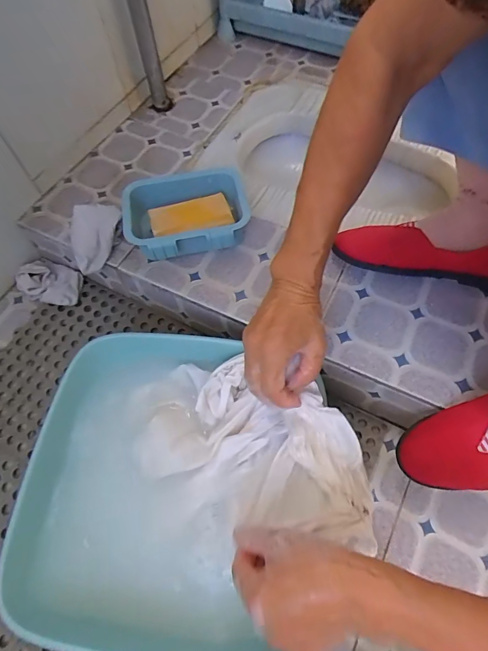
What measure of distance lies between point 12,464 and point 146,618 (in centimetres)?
29.0

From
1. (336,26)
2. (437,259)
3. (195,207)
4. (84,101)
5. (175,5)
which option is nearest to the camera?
(437,259)

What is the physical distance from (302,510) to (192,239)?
35.3cm

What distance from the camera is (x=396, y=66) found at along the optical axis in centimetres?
29.6

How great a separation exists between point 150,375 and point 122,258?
0.634 ft

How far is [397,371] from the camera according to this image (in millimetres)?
462

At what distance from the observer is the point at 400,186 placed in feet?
2.360

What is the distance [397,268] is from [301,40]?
1.914 ft

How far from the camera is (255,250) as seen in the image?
1.843ft

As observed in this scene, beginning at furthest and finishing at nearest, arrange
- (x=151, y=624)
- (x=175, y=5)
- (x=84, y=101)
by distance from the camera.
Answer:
(x=175, y=5), (x=84, y=101), (x=151, y=624)

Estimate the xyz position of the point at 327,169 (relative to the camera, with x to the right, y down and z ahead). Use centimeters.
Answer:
(7.6, -14.2, 34.1)

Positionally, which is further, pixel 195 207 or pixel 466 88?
pixel 195 207

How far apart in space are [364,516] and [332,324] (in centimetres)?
22.7

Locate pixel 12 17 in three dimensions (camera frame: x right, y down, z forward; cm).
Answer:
(-29.3, -39.0, 47.4)

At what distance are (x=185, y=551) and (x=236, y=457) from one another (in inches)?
4.23

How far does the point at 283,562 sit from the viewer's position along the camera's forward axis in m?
0.291

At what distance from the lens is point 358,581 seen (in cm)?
26.9

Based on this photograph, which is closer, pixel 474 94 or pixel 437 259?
pixel 474 94

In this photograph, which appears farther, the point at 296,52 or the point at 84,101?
the point at 296,52

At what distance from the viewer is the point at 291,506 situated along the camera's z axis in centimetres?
36.8

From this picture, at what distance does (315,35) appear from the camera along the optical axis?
759 mm

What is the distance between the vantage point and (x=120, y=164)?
0.646 m

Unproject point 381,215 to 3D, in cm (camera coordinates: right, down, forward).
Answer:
(21.7, -17.3, 59.0)
